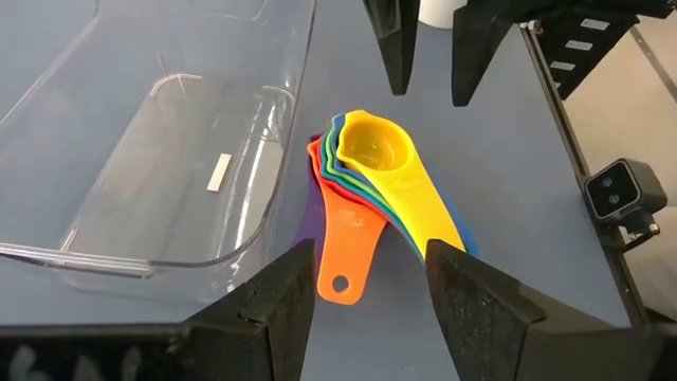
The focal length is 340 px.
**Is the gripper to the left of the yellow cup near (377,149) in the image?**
yep

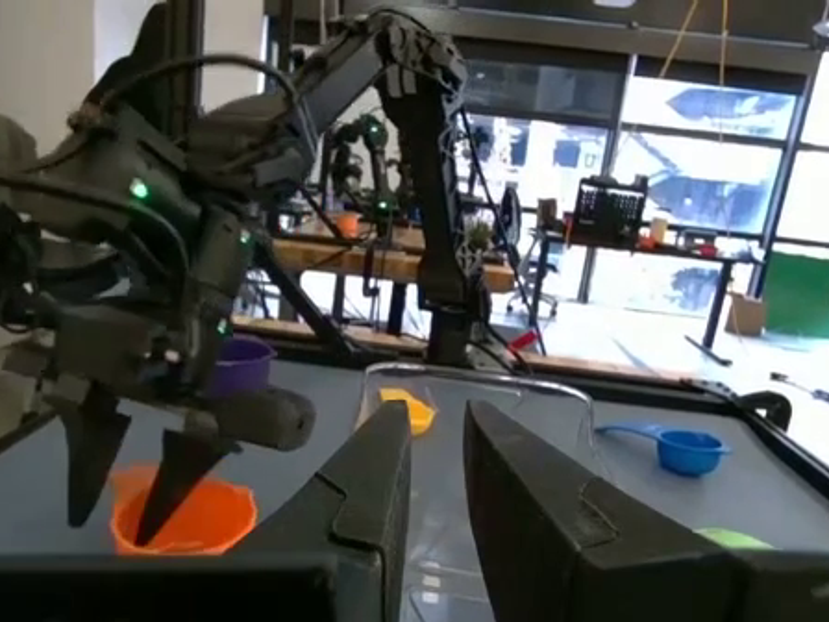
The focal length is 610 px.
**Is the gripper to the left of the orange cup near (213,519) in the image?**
nope

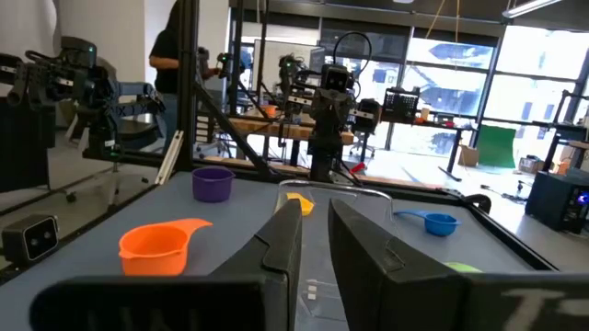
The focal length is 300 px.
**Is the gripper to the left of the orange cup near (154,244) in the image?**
nope

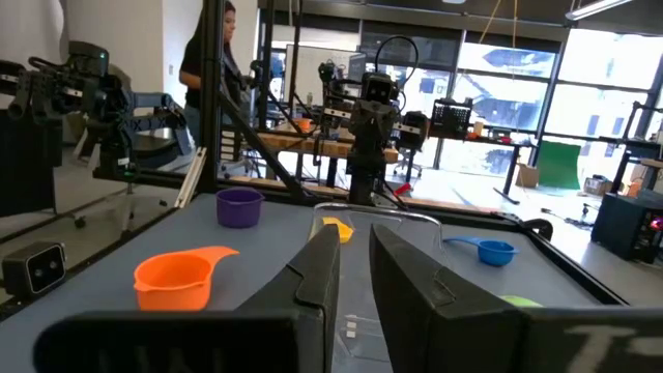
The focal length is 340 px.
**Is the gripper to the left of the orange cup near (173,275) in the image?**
nope

